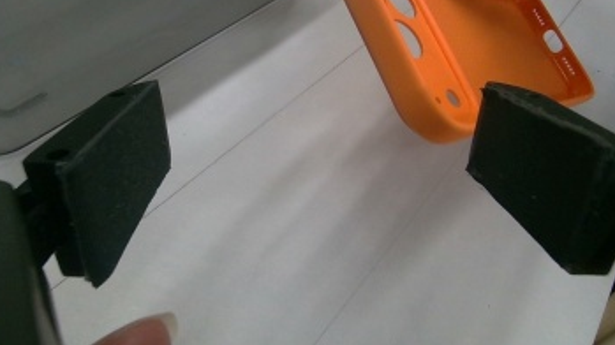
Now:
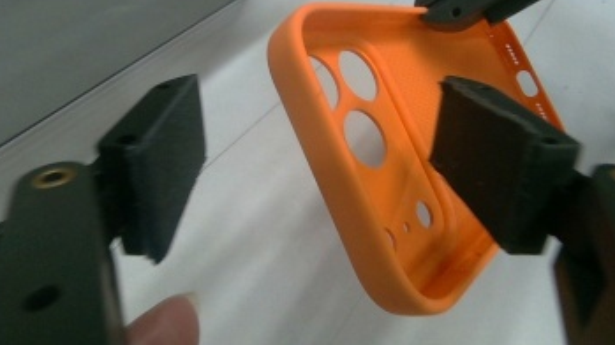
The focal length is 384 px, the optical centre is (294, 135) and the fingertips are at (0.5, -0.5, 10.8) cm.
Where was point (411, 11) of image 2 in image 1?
out of view
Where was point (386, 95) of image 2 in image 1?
[422, 18]
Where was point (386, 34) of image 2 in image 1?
out of view
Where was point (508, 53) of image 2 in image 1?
[534, 16]
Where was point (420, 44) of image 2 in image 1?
out of view
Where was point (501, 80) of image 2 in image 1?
[527, 41]
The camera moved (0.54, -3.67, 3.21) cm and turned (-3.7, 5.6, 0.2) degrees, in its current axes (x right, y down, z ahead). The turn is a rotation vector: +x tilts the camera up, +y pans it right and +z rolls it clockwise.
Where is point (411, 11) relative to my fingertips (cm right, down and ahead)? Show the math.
Match in image 1: out of view, so can't triangulate
Depth by eye ≈ 12.4 cm
Right of the camera = (x - centre x) * depth / focal length = (411 - 294) * 12.4 / 384 = 3.8 cm
Down from the camera = (y - centre y) * depth / focal length = (11 - 135) * 12.4 / 384 = -4.0 cm
Offset = (right, down, depth) - fingertips = (3.8, -4.0, 12.4) - (0.5, -0.5, 10.8) = (3.3, -3.5, 1.6) cm
Would the fingertips close on that exact spot? no
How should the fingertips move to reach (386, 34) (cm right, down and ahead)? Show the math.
Match in image 1: out of view, so can't triangulate
Depth by eye ≈ 12.6 cm
Right of the camera = (x - centre x) * depth / focal length = (386 - 294) * 12.6 / 384 = 3.0 cm
Down from the camera = (y - centre y) * depth / focal length = (34 - 135) * 12.6 / 384 = -3.3 cm
Offset = (right, down, depth) - fingertips = (3.0, -3.3, 12.6) - (0.5, -0.5, 10.8) = (2.5, -2.8, 1.8) cm
Would the fingertips close on that exact spot? no
